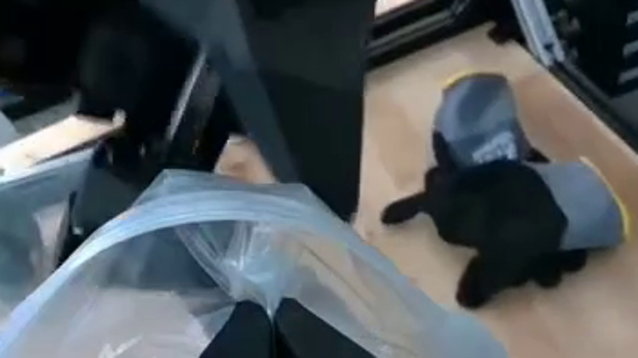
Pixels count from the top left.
From where this photo was taken, how far away is the spot at pixel (168, 258) in cm? 11.9 centimeters
what depth is the spot at pixel (346, 338) at
In cm, please. 8.5 centimeters
Tell which is farther away: the spot at pixel (402, 6) or the spot at pixel (197, 284). the spot at pixel (402, 6)
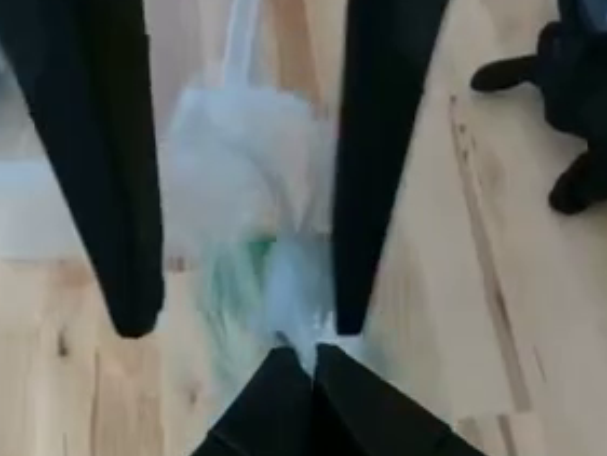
From where this photo was taken, how far away is the spot at pixel (14, 243) in cm? 48.1 centimeters
what depth is the spot at pixel (415, 422) at
In cm, please. 7.7 centimeters
Tell which is farther away: the spot at pixel (469, 320) or the spot at pixel (357, 61). the spot at pixel (469, 320)
